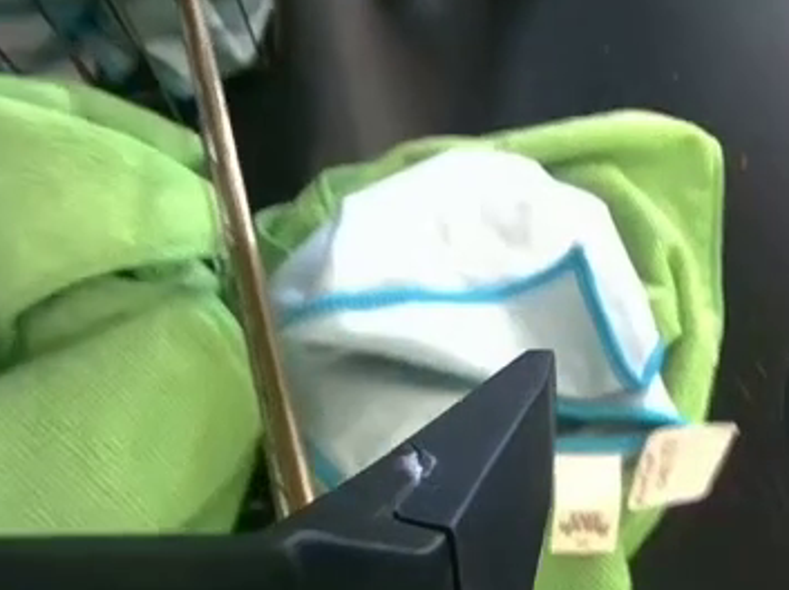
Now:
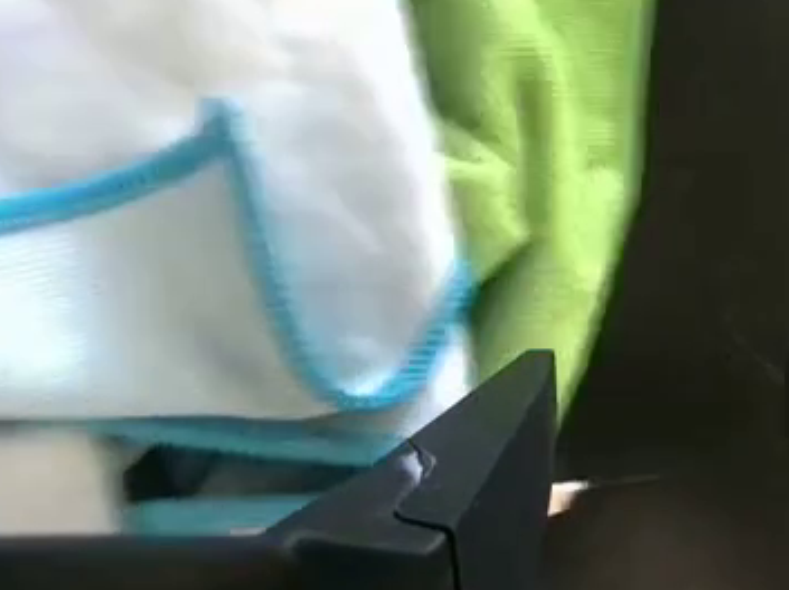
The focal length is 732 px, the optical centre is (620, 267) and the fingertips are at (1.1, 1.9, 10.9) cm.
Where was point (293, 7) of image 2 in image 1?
[575, 218]
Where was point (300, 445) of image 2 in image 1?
[607, 411]
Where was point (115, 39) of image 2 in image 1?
[501, 229]
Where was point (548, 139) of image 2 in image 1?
[686, 288]
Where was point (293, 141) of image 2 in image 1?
[599, 265]
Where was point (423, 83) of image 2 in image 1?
[629, 260]
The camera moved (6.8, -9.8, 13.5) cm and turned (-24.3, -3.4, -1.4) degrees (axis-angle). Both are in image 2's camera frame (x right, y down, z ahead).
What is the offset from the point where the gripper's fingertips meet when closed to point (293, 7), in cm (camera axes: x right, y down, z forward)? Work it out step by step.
In image 1: (575, 218)
Lens distortion: small
With the camera's turn undone = (575, 218) rotated by (24.3, 3.4, 1.4) degrees = (622, -125)
Shift in x = 622 - 293 = 329 px
Pixels from centre = 622 - 620 = 2 px
Depth = (focal length × move right - pixels from centre × move ahead) / shift = (732 × 6.8 - 2 × 13.5) / 329 = (4977.6 - 27) / 329 = 4950.6 / 329 = 15.0 cm
Right of the camera = (x - centre x) × depth / focal length = (293 - 620) × 15.0 / 732 = -6.7 cm
Down from the camera = (y - centre y) × depth / focal length = (7 - 267) × 15.0 / 732 = -5.3 cm
From the fingertips = (right, down, depth) - fingertips = (-6.7, -5.3, 15.0) - (1.1, 1.9, 10.9) = (-7.8, -7.2, 4.1) cm
Between the fingers? no
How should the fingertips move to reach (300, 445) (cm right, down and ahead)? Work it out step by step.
In image 1: (607, 411)
Lens distortion: small
With the camera's turn undone = (607, 411) rotated by (24.3, 3.4, 1.4) degrees = (652, 96)
Shift in x = 652 - 300 = 352 px
Pixels from centre = 652 - 620 = 32 px
Depth = (focal length × move right - pixels from centre × move ahead) / shift = (732 × 6.8 - 32 × 13.5) / 352 = (4977.6 - 432) / 352 = 4545.6 / 352 = 12.9 cm
Right of the camera = (x - centre x) × depth / focal length = (300 - 620) × 12.9 / 732 = -5.6 cm
Down from the camera = (y - centre y) × depth / focal length = (445 - 267) × 12.9 / 732 = 3.1 cm
From the fingertips = (right, down, depth) - fingertips = (-5.6, 3.1, 12.9) - (1.1, 1.9, 10.9) = (-6.7, 1.2, 2.0) cm
Between the fingers? no
